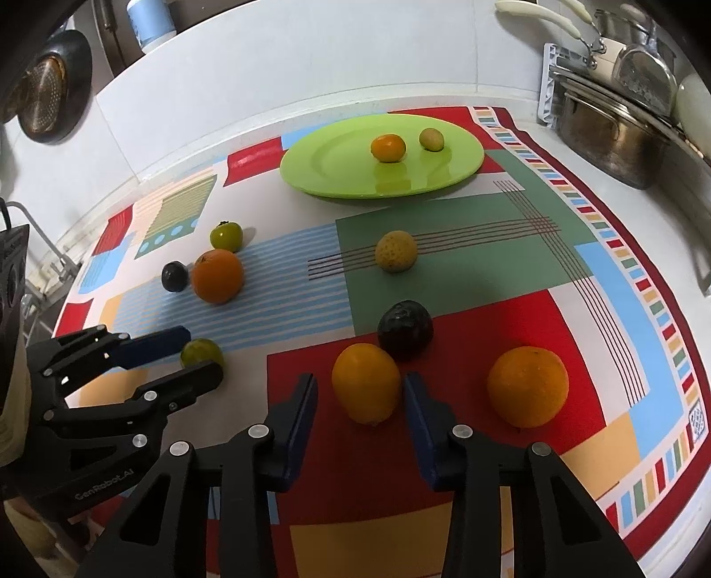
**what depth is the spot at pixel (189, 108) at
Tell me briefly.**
Estimated at 26.4 centimetres.

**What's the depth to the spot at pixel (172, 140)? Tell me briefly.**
29.6 centimetres.

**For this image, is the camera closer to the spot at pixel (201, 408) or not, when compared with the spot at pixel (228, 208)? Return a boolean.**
true

